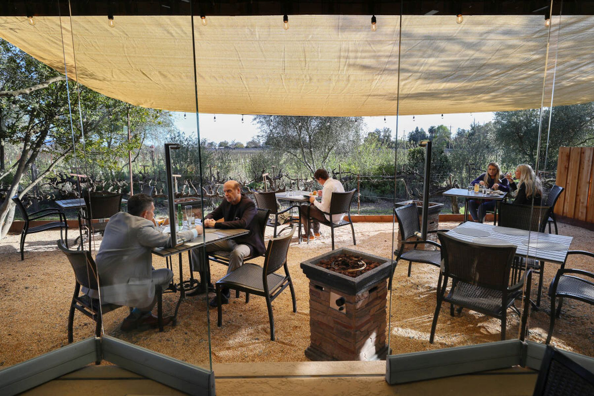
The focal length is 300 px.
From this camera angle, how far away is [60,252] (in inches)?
120

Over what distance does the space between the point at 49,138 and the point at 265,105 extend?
388cm

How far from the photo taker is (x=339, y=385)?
1720mm

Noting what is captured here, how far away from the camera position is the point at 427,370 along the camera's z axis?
174 centimetres

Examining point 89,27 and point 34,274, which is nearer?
point 89,27

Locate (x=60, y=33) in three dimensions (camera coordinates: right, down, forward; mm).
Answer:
(-1474, -1024, 1883)

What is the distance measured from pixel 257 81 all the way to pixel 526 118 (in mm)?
3115

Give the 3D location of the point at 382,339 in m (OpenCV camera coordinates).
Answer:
(0.67, 1.11, 2.37)

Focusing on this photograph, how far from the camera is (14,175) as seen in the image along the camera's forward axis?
2.63 m

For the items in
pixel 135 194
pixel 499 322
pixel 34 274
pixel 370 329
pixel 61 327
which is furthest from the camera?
pixel 34 274

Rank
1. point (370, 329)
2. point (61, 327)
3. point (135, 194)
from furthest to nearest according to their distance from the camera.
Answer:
point (61, 327)
point (370, 329)
point (135, 194)

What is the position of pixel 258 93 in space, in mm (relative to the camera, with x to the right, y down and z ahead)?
(-582, -1600, 4617)

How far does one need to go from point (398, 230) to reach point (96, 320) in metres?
2.65

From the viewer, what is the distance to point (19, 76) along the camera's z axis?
2.19 m

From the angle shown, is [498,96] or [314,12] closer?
[498,96]

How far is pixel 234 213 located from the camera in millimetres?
3604

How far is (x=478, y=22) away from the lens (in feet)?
7.36

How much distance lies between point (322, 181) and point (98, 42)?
4172mm

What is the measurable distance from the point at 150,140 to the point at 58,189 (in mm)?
1846

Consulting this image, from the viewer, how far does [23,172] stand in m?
2.62

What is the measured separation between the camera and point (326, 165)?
406 inches

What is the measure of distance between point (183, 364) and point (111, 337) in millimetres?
549

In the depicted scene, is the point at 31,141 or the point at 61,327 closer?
the point at 31,141
